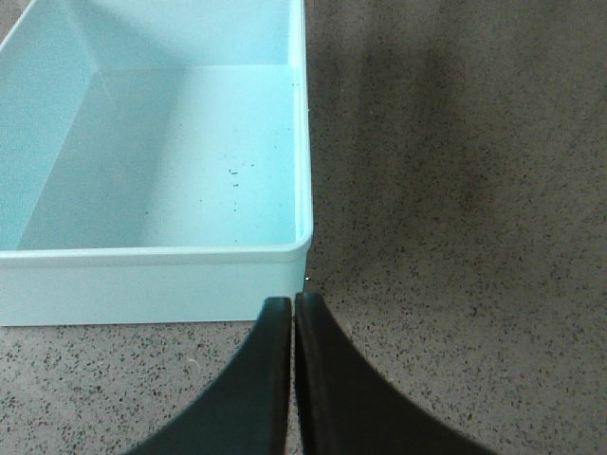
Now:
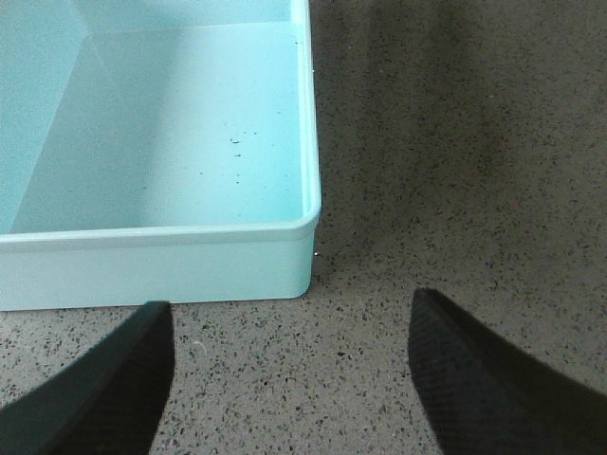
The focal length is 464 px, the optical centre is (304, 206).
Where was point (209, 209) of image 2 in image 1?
[206, 235]
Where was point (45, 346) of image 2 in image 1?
[45, 361]
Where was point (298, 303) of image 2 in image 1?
hidden
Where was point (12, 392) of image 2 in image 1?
[11, 404]
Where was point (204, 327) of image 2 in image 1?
[199, 346]
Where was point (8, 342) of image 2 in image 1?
[9, 356]
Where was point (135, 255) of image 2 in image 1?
[139, 272]
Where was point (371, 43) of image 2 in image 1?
[362, 86]
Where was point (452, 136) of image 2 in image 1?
[436, 173]
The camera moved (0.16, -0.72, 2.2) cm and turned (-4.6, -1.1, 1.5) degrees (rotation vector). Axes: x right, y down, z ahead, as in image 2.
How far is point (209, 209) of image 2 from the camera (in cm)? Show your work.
Match in image 1: (206, 235)
Lens distortion: small
Without the rotation = (206, 235) rotated by (4.6, 1.1, -1.5) degrees = (216, 200)
Disparity in y = 200 − 209 = -9 px, too small to triangulate
Depth by eye ≈ 34.4 cm
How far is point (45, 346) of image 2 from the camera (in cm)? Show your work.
Match in image 1: (45, 361)
Lens distortion: small
Without the rotation = (45, 361) rotated by (4.6, 1.1, -1.5) degrees = (66, 326)
Disparity in x = 66 − 45 = 21 px
Pixels from centre = 66 − 304 = -238 px
Depth = (focal length × move right − pixels from centre × move ahead) ÷ disparity = (464 × 0.16 − (-238) × 2.2) ÷ 21 = (74.24 − (-523.6)) ÷ 21 = 597.84 ÷ 21 = 28.5 cm
